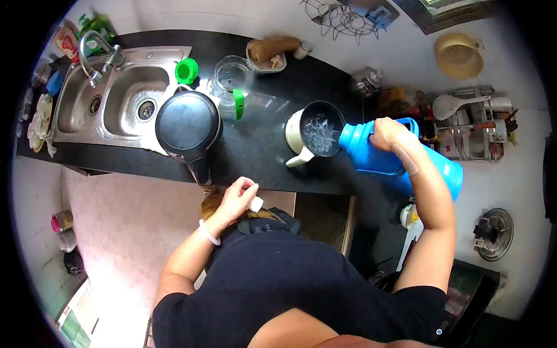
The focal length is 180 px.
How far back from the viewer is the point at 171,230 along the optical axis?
3.560ft

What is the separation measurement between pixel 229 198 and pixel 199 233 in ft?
0.343

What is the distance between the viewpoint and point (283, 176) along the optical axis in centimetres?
62.3

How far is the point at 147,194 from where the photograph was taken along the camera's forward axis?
104.8 centimetres

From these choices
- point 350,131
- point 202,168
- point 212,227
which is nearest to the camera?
point 202,168

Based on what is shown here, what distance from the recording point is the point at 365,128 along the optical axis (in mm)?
420

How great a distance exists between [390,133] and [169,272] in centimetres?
50.7

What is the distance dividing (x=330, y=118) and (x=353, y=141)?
18.9 cm

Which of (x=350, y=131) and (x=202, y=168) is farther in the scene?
(x=350, y=131)

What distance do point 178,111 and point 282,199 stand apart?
1198 mm

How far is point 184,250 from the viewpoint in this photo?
1.005ft

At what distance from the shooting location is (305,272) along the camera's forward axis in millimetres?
207

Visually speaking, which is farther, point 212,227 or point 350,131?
point 350,131

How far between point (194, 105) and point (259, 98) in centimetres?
37.2

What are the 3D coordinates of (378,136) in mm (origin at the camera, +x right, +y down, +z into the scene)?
(188, -82, 317)

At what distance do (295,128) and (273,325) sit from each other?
1.611 feet

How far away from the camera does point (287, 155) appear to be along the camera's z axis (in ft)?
2.020

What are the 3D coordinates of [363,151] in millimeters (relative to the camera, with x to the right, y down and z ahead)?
(197, -64, 413)

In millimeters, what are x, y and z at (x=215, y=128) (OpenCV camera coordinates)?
(-127, -89, 300)

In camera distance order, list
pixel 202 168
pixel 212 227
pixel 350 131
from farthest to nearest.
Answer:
pixel 350 131
pixel 212 227
pixel 202 168

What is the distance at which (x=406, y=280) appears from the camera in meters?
0.192

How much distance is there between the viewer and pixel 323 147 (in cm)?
58.1
